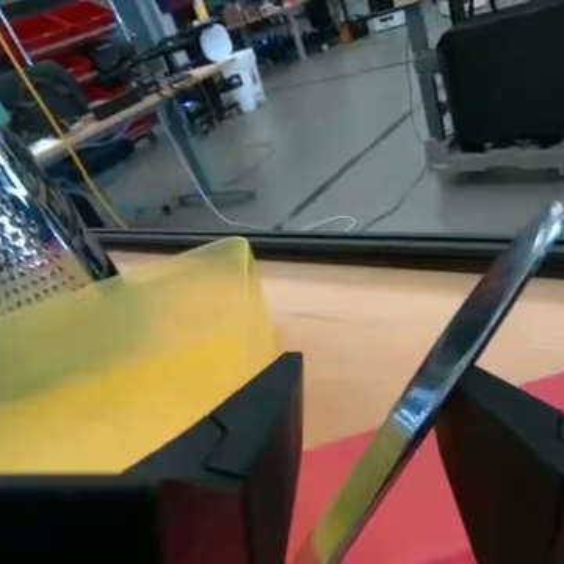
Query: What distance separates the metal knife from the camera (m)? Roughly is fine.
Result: 0.08m.
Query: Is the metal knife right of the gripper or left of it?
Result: Right.
